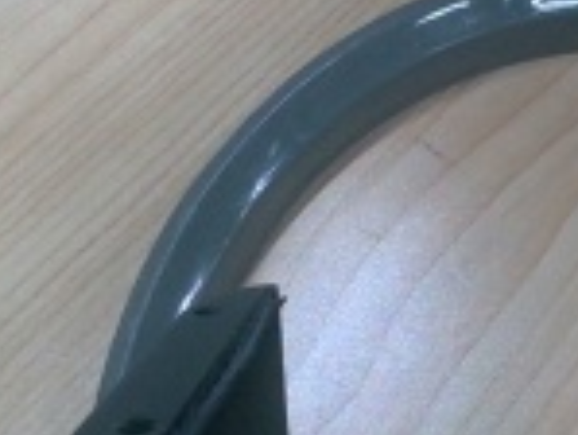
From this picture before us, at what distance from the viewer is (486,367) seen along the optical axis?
0.603 ft

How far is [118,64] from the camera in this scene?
0.232m

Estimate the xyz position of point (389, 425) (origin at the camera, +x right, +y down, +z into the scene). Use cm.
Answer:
(2.2, 4.5, 18.1)

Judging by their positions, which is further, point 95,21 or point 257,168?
point 95,21

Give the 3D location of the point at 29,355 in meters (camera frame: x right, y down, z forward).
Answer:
(-0.056, 0.031, 0.199)

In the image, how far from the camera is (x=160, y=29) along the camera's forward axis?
0.771 feet

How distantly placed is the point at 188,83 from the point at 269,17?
0.028 metres

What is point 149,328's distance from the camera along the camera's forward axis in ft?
0.608

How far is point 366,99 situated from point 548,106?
0.156ft

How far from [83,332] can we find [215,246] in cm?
3.7

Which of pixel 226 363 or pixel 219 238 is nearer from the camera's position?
pixel 226 363

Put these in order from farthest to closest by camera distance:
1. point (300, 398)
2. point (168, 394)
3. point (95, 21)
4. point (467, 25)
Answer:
point (95, 21)
point (467, 25)
point (300, 398)
point (168, 394)

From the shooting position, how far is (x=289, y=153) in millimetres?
200

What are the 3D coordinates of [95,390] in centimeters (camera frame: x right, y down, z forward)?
(-4.1, 3.8, 19.4)

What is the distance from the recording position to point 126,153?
220 millimetres

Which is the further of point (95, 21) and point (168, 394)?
point (95, 21)

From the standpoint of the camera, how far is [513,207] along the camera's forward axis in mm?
200

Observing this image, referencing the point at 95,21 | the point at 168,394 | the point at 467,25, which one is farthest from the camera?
the point at 95,21

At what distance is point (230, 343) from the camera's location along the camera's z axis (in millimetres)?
92

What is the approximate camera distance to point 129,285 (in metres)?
0.204

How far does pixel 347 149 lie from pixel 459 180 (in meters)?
0.029

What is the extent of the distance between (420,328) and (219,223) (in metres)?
0.050
